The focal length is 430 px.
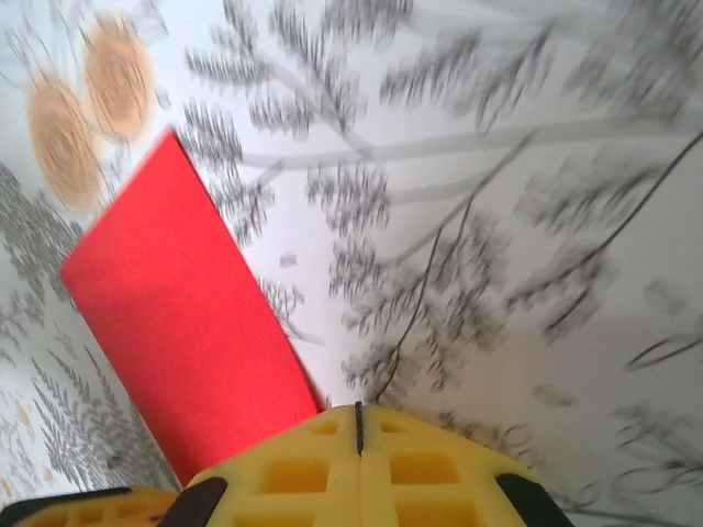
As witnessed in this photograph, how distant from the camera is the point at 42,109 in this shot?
5.39 inches

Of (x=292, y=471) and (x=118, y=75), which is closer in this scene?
(x=292, y=471)

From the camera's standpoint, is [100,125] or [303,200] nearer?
[303,200]

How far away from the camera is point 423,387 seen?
0.085 metres

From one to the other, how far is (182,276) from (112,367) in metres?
0.075

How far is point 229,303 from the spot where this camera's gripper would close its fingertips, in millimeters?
46

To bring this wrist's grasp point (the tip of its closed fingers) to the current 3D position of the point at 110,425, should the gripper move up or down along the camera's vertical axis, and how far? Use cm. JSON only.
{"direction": "down", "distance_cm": 3.6}

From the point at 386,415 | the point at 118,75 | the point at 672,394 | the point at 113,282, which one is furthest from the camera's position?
the point at 113,282

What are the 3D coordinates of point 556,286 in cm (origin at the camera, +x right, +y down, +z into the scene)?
(3.1, 0.4, 6.5)

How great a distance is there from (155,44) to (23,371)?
0.730 ft

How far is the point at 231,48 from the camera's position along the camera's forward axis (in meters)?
0.087

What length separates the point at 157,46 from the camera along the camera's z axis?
9.9 cm

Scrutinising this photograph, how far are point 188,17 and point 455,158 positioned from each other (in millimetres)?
67

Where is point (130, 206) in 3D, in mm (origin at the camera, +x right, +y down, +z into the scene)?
(-66, -16, 125)

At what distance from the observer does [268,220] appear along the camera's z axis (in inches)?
3.75

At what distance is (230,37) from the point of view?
86mm

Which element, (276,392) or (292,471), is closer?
(292,471)

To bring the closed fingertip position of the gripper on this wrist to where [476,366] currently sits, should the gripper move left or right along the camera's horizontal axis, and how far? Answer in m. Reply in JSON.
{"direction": "right", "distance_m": 0.021}

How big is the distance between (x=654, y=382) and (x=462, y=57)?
0.055 metres

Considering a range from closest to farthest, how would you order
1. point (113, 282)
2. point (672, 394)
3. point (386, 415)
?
point (672, 394) < point (386, 415) < point (113, 282)

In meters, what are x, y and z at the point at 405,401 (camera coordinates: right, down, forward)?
(0.011, 0.029, 0.089)

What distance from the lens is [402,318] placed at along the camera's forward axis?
8.3 centimetres

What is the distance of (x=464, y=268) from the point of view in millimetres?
73

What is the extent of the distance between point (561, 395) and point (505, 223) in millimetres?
30

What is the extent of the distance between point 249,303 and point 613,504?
8.4 cm

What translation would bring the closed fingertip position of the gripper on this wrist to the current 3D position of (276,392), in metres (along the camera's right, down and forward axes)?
(-0.022, -0.002, 0.019)

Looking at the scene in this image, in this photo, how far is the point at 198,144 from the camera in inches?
3.96
